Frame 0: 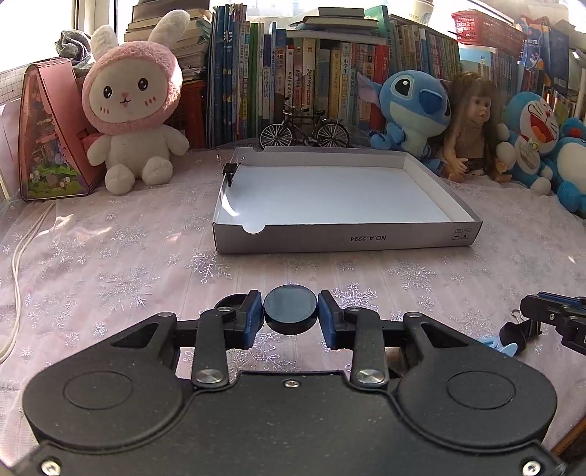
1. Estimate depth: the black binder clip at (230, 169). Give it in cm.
roughly 34.3 cm
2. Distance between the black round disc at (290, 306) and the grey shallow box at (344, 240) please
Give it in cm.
roughly 13.9 cm
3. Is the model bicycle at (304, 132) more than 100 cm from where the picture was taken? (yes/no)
no
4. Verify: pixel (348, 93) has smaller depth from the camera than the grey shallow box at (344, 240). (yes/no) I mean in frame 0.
no
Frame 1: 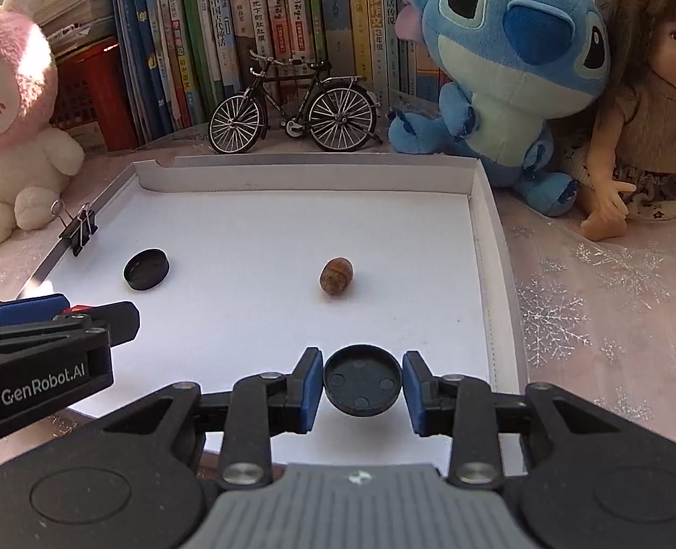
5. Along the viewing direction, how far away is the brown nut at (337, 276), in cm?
roughly 22.7 cm
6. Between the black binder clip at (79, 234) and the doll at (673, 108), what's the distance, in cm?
roughly 48.0 cm
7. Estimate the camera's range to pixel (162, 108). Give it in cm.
roughly 38.9 cm
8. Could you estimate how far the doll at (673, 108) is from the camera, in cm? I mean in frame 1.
roughly 21.4 cm
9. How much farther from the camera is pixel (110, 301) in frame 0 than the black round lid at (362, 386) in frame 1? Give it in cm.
5.3 cm
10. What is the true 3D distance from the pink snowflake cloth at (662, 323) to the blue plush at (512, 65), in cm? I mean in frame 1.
roughly 19.5 cm
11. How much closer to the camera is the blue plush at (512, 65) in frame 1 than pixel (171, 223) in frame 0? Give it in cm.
7.9 cm
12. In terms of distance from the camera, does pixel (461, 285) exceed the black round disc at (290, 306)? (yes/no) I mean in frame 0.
yes
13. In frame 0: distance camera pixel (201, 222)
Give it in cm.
roughly 30.1 cm
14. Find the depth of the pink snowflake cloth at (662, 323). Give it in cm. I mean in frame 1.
roughly 19.1 cm
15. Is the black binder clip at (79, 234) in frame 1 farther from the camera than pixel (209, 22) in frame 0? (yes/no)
no
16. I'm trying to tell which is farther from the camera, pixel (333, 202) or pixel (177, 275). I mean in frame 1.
pixel (333, 202)
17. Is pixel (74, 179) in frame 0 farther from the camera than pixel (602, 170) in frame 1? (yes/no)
yes
